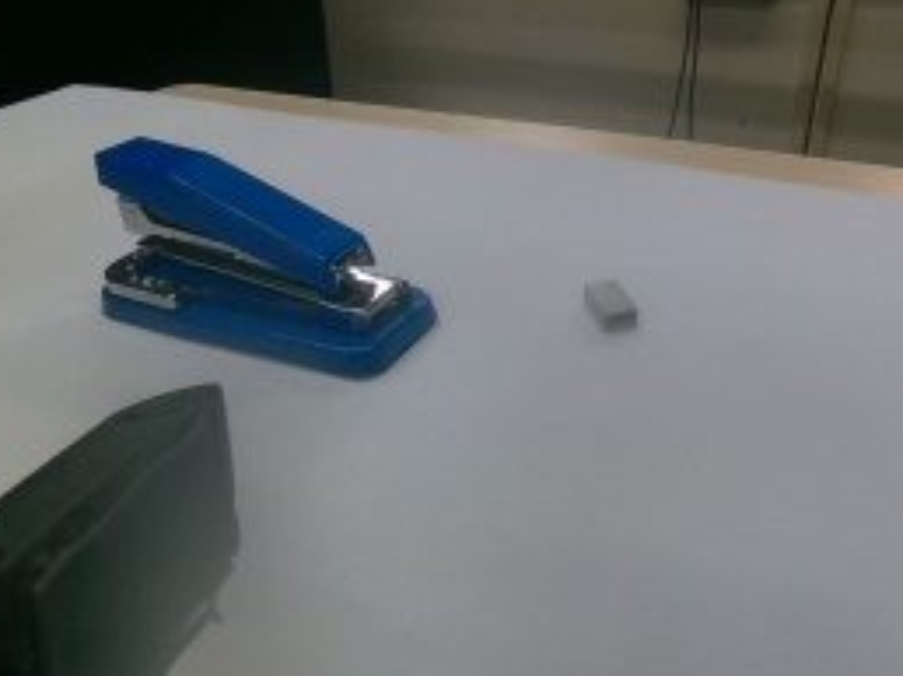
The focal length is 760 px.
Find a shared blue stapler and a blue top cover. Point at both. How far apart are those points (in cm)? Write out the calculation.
Shared blue stapler: pixel (243, 278), depth ≈ 27.8 cm
Blue top cover: pixel (208, 197), depth ≈ 26.8 cm
Gap in the image plane ≈ 2.9 cm
Depth gap = 27.8 - 26.8 = 1.0 cm
Straight-line distance = sqrt(gap in the image plane^2 + depth gap^2) = sqrt(2.9^2 + 1.0^2) = 3.1 cm
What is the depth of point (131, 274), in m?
0.295
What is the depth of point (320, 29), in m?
1.321
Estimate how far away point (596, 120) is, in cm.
152.3
